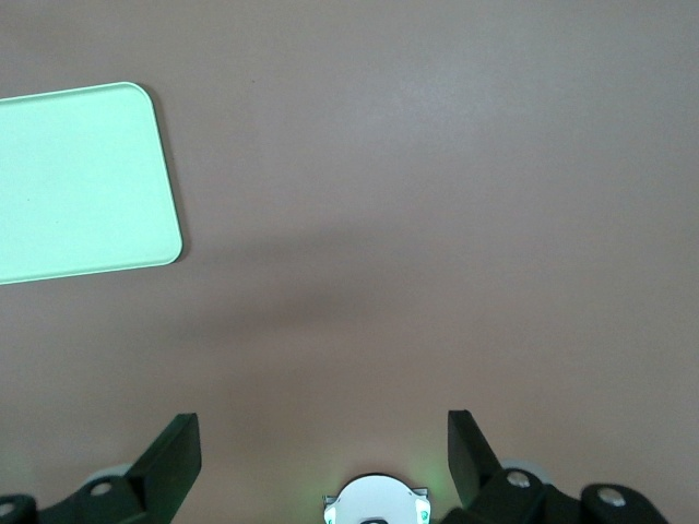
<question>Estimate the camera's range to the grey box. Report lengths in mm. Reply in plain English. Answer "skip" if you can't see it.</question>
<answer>skip</answer>
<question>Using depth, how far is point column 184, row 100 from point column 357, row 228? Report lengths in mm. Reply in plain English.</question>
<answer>They're about 307 mm apart.</answer>
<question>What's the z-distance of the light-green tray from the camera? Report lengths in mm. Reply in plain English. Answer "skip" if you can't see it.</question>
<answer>The light-green tray sits about 624 mm away.</answer>
